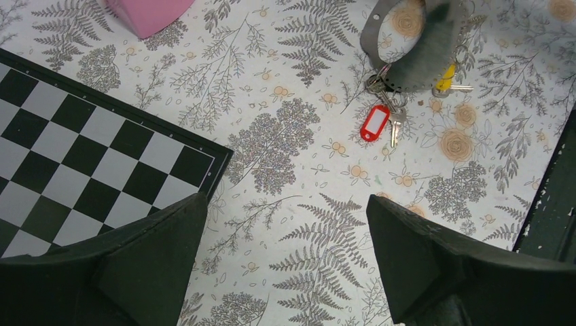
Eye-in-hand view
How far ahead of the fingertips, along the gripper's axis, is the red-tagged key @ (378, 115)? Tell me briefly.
About 18.9 cm.
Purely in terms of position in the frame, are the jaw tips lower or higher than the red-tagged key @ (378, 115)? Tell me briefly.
In the frame, the jaw tips appear lower than the red-tagged key @ (378, 115).
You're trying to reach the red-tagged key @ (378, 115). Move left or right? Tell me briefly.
Confirmed: right.
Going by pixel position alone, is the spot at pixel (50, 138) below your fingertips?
No.
